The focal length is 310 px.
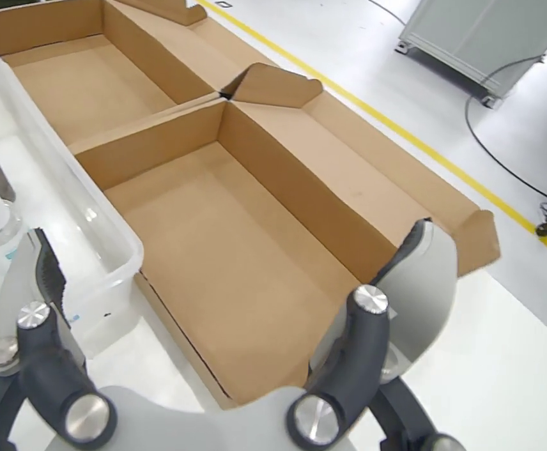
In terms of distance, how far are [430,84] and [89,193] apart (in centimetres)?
284.7

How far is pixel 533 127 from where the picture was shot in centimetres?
262.8

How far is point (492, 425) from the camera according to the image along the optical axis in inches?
13.26

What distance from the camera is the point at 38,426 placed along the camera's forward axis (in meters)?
0.204

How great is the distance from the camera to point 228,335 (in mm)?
294

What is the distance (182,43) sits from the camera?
0.479m

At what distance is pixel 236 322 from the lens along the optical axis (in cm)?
30.3

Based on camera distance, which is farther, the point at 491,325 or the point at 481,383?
the point at 491,325

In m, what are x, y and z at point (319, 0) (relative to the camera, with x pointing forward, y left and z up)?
(2.969, -0.468, 2.233)

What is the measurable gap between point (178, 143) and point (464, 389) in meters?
0.423

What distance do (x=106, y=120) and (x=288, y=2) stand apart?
2981mm

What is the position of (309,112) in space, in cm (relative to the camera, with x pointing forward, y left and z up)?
(55.0, -6.1, 20.2)

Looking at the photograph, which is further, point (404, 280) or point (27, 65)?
point (27, 65)

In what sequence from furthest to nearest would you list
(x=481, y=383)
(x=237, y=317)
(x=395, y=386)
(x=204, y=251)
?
(x=481, y=383), (x=204, y=251), (x=237, y=317), (x=395, y=386)

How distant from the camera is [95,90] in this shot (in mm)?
410

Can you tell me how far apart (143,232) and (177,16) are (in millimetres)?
519

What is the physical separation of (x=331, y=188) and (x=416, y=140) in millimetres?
1782

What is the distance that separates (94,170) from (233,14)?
2.408 metres

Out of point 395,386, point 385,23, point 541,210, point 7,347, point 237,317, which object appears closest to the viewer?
point 7,347

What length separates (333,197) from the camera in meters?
0.352

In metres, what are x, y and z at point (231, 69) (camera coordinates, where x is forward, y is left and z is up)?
(0.523, 0.075, 0.279)

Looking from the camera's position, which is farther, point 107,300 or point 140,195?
point 140,195

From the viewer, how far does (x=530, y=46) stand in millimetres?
2234
